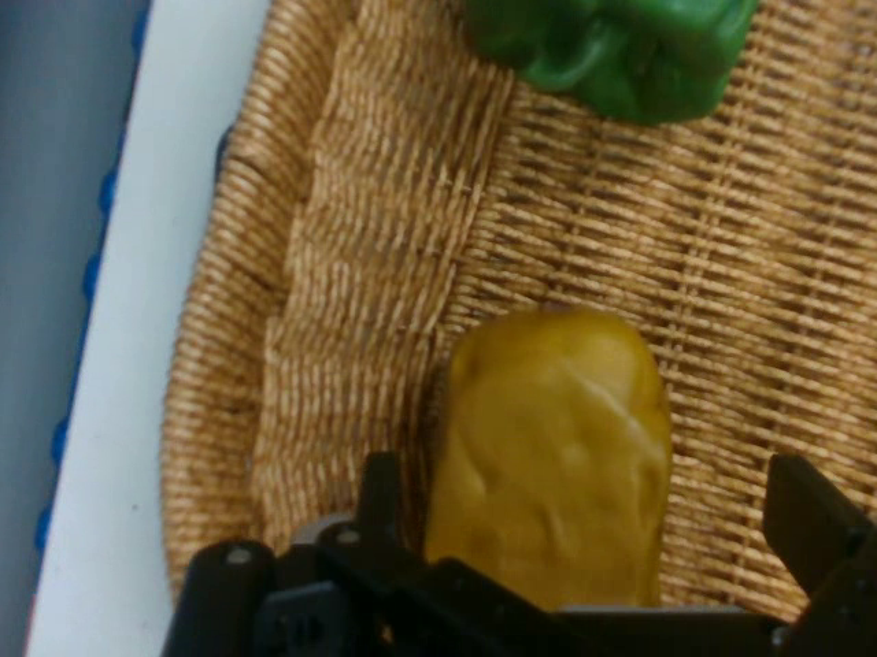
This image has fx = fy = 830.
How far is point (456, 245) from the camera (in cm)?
22.8
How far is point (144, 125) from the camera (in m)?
0.26
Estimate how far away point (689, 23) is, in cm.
17.2
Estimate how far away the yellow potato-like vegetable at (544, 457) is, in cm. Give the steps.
Physical span ≈ 4.9 cm
Edge pixels: (441, 448), (669, 469)
Span in pixels = √((669 - 441)² + (469 - 448)²) = 229 px
Distance = focal length · physical span / span in pixels = 830 · 4.9 / 229 = 17.8 cm
